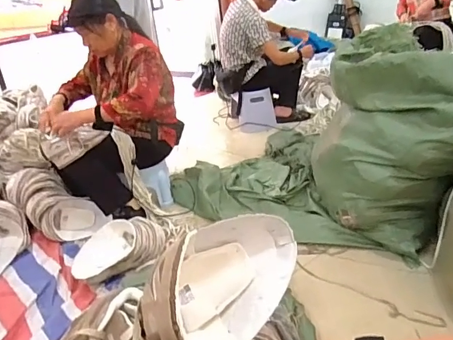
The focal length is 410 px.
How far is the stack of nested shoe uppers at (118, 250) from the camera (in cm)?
140.6
